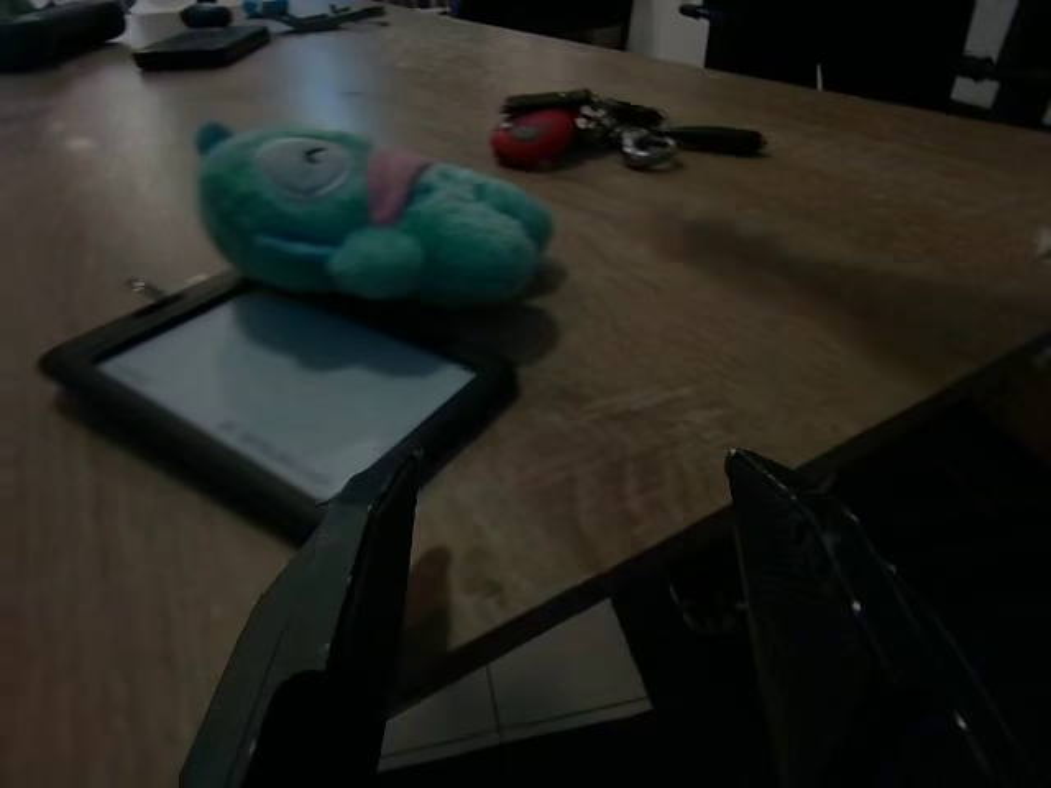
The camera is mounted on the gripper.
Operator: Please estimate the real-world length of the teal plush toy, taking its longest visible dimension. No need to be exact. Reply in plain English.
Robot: Somewhere around 10 centimeters.
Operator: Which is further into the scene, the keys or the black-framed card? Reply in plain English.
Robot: The more distant is the keys.
